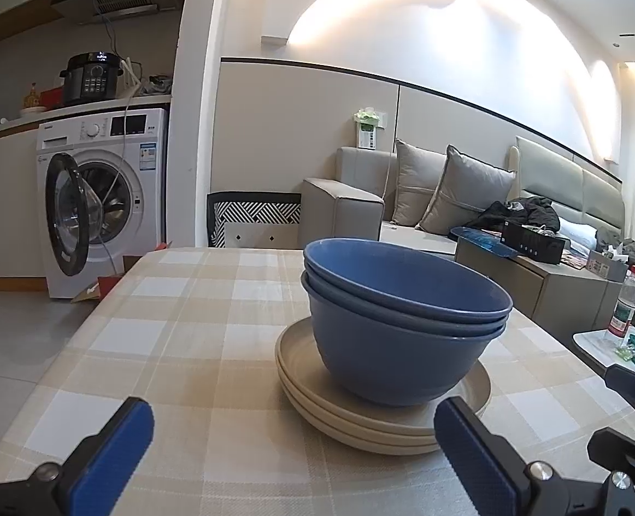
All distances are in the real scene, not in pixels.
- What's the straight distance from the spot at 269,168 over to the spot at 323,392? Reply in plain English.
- Between the spot at 269,168 and the spot at 323,392, the distance is 1720 millimetres.
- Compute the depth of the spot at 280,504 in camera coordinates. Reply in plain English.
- From where the picture was taken, the spot at 280,504 is about 168 millimetres away.
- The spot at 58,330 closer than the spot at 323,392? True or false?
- False.
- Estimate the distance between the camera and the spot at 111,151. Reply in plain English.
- In this image, the depth of the spot at 111,151 is roughly 1113 millimetres.
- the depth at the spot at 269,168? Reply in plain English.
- The distance from the camera to the spot at 269,168 is 1835 millimetres.
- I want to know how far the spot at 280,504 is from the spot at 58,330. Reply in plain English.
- In the real scene, the spot at 280,504 and the spot at 58,330 are separated by 1313 millimetres, point to point.
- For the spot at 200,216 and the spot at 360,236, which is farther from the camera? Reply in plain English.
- Between the spot at 200,216 and the spot at 360,236, the object deeper in the scene is the spot at 200,216.
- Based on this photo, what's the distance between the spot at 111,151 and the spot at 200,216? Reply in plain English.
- Straight-line distance, the spot at 111,151 to the spot at 200,216: 519 millimetres.
